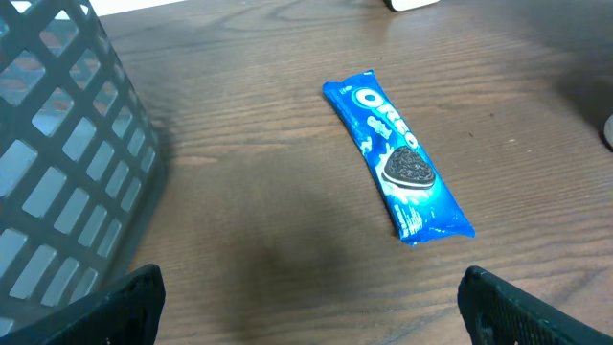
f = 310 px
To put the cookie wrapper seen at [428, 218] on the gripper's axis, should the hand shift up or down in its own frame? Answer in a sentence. It's down in the gripper's frame.
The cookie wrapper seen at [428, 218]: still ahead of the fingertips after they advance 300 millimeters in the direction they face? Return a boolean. false
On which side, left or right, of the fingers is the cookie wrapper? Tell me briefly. Right.
